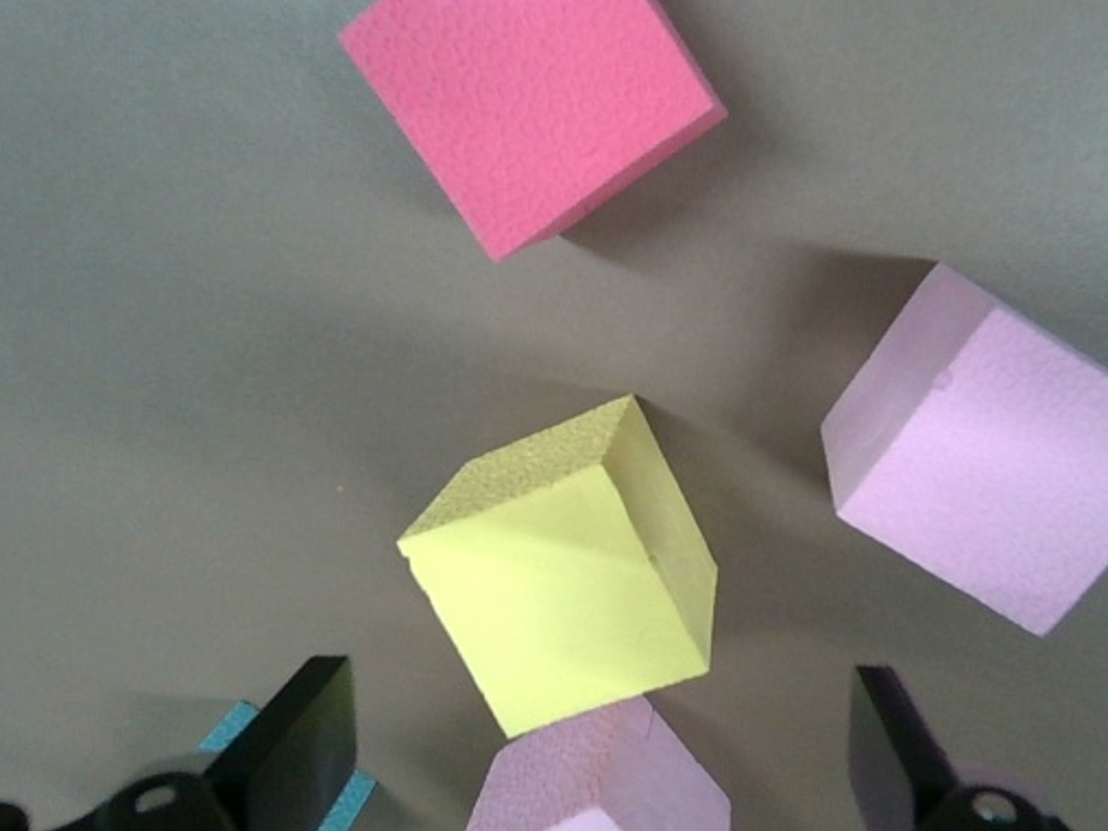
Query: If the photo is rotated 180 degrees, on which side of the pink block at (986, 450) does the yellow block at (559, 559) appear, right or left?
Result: right
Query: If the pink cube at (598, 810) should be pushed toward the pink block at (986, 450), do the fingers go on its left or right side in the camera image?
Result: left
